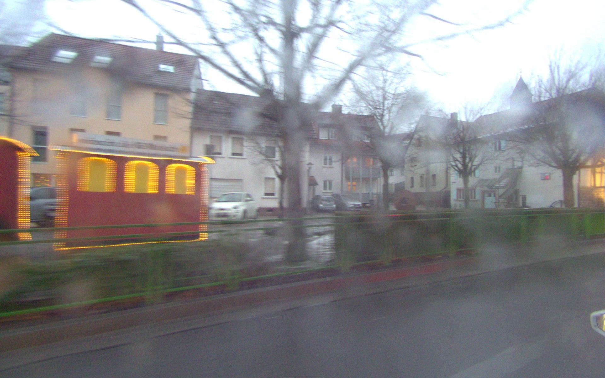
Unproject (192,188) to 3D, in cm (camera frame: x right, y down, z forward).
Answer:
(-277, -5, 765)

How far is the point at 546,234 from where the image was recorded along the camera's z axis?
9418 millimetres

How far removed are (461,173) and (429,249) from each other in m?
16.6

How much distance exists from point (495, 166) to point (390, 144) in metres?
18.1

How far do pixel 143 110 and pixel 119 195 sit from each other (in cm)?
1727

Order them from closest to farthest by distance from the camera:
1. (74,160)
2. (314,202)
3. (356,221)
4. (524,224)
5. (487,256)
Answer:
(356,221) → (74,160) → (487,256) → (524,224) → (314,202)

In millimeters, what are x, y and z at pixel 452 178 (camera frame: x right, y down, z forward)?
(16923, -1403, 35458)

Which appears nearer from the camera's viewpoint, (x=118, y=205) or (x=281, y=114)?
(x=281, y=114)

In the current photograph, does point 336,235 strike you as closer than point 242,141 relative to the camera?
Yes

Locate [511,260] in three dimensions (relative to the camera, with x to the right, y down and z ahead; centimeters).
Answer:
(457, 147, 684)

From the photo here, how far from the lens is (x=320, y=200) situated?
2857 cm

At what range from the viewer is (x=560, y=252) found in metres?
7.76

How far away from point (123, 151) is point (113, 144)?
0.27m

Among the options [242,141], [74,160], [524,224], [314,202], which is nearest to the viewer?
[74,160]

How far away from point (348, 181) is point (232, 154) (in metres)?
15.5

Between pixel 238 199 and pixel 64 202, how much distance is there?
8.60 meters

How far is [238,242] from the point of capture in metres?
6.97

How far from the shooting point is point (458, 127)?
21306 millimetres

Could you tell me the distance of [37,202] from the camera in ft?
40.1

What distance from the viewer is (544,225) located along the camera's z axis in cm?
923

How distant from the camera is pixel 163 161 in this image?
23.7ft

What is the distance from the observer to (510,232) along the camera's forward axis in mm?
8358

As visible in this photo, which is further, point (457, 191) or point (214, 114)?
point (457, 191)
